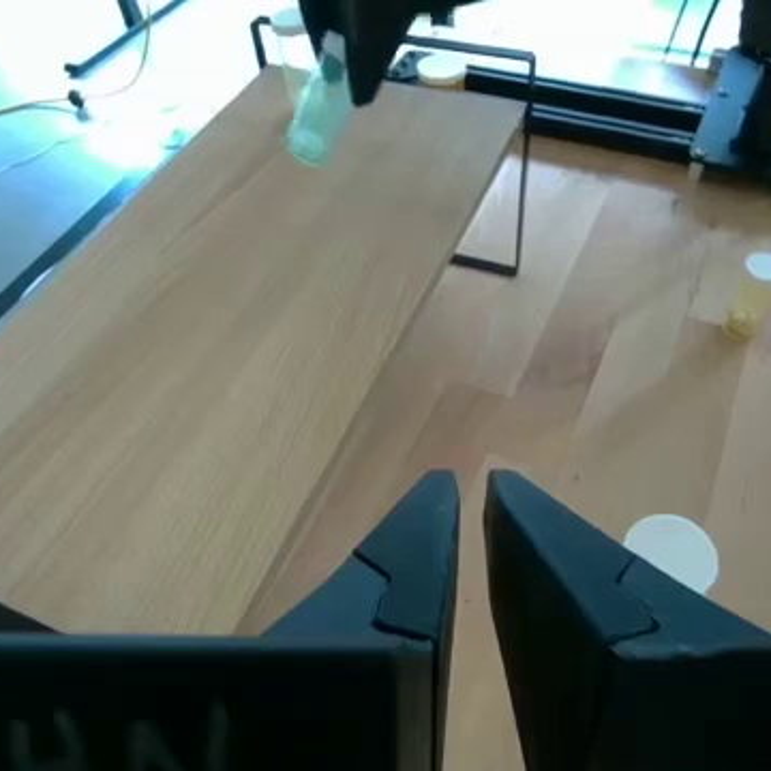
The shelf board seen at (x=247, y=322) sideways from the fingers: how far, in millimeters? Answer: left: 88
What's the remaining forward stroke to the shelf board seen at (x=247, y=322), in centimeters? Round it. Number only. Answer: 24
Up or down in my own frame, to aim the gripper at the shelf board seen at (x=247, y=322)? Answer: down
